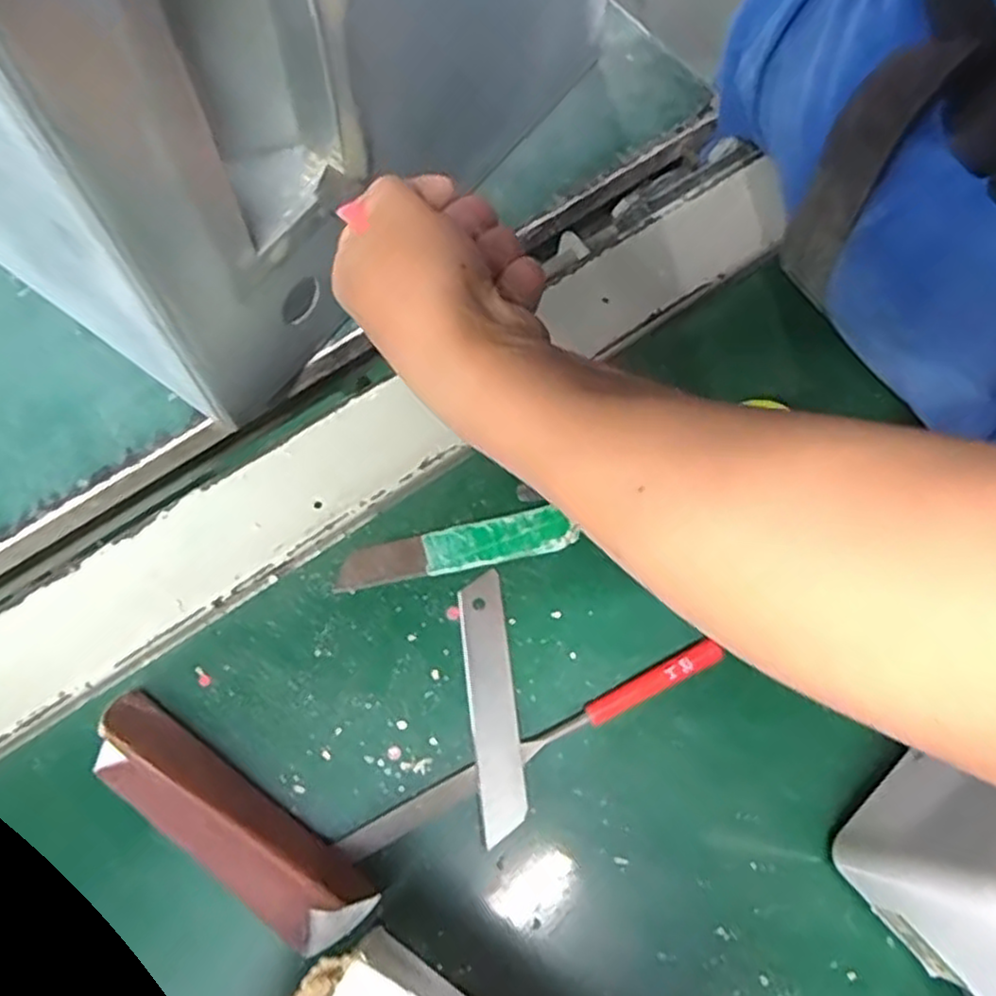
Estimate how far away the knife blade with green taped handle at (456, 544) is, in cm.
31.7
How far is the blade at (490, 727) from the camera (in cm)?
29.6
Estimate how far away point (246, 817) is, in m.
0.245
